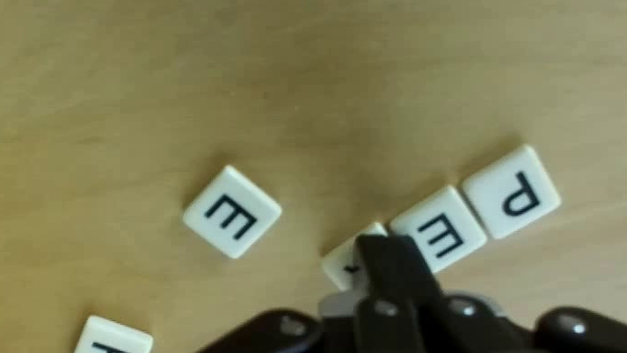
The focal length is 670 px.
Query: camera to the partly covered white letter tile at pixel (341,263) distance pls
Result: The range from the camera to the partly covered white letter tile at pixel (341,263) is 17.7 centimeters.
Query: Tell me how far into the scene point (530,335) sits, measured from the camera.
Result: The camera sees point (530,335) at a depth of 12.9 centimeters.
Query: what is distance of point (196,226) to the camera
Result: Relative to the camera, point (196,226) sits at a depth of 16.6 centimeters.
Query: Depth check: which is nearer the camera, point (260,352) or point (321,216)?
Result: Out of point (260,352) and point (321,216), closest to the camera is point (260,352).
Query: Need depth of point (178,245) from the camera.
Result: Looking through the camera, point (178,245) is about 17.2 centimeters away.
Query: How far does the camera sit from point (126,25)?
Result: The distance between the camera and point (126,25) comes out to 14.9 centimeters.
